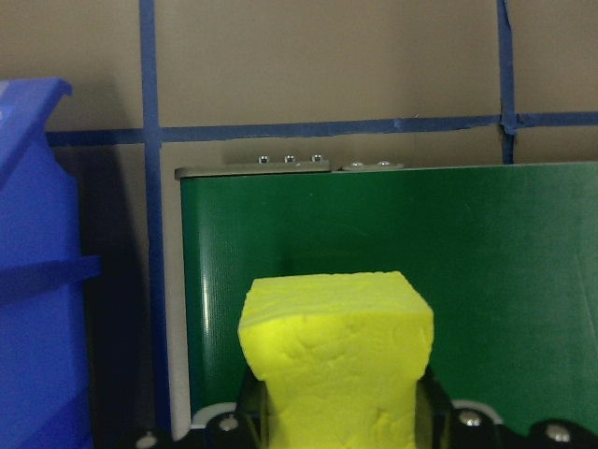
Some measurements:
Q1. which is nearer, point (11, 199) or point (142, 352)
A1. point (11, 199)

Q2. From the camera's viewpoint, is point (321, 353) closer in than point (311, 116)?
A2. yes

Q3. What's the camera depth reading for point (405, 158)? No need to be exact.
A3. roughly 29 cm

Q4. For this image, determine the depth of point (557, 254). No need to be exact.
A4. roughly 23 cm

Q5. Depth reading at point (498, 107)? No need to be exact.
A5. roughly 29 cm

